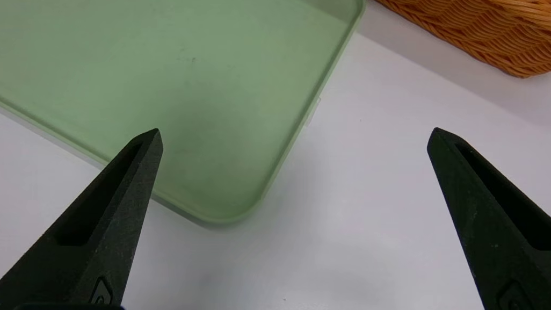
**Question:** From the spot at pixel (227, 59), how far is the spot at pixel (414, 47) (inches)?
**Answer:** ~7.0 inches.

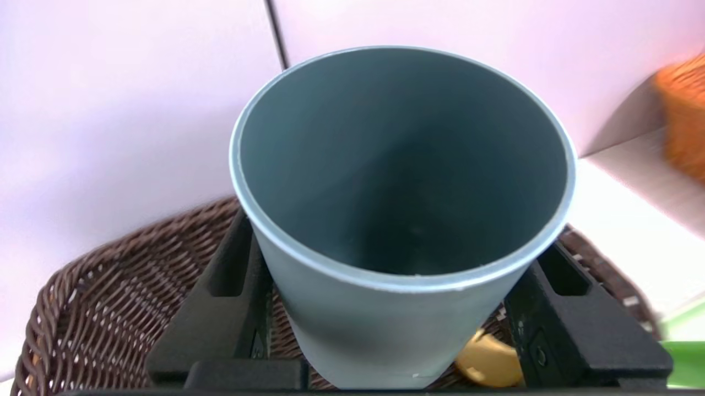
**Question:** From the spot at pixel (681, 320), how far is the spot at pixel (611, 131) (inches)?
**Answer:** ~8.4 inches.

